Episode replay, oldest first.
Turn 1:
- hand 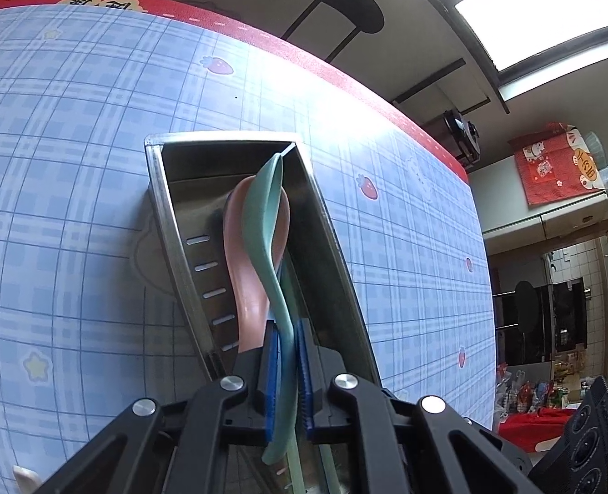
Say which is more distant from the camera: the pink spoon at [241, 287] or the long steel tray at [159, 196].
pink spoon
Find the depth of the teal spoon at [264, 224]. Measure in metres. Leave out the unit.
0.117
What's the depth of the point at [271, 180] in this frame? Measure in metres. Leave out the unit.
0.124
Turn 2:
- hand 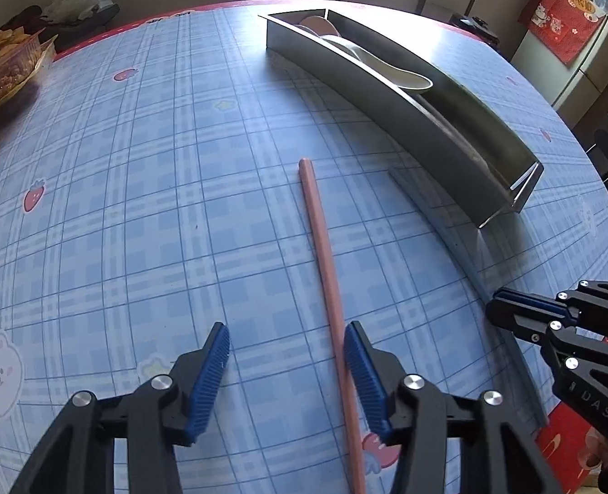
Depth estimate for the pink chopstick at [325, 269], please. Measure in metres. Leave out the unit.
0.142
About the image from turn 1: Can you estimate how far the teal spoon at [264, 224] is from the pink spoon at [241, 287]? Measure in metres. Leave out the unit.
0.039
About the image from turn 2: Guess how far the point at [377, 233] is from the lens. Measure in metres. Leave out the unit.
0.160
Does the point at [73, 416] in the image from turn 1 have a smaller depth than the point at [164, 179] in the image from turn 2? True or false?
true
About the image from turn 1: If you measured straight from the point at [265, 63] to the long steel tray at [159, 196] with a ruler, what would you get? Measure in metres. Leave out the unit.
0.208
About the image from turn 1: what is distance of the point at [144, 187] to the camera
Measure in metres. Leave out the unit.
0.141
